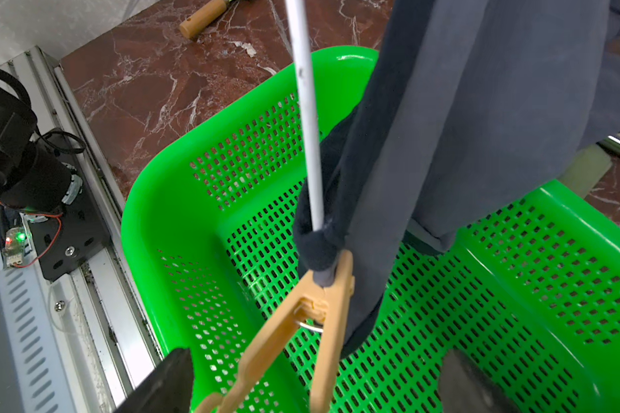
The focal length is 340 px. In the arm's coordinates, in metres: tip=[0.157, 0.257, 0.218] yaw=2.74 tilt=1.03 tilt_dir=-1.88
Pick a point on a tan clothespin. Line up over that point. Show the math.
Tan clothespin: at (316, 303)
Where the gripper would land: (322, 367)
Gap right in the picture ~ -0.004 m
Gap up in the picture ~ 0.020 m
Picture right, in the arm's axes = (cos(yaw), sin(yaw)) = (cos(2.74), sin(2.74)) = (-0.920, 0.391)
Picture up, in the arm's axes = (-sin(yaw), cos(yaw)) = (-0.391, -0.920)
Move = gap right * picture right + gap up * picture up = -0.004 * (-0.920, 0.391) + 0.020 * (-0.391, -0.920) = (-0.004, -0.020) m
Target = tip + move = (0.157, 0.257) + (-0.004, -0.020) = (0.153, 0.237) m
Distance to move = sqrt((-0.004)**2 + (-0.020)**2) = 0.02040 m
Lined up already (within 0.02 m)? 0.02040 >= 0.02, so no
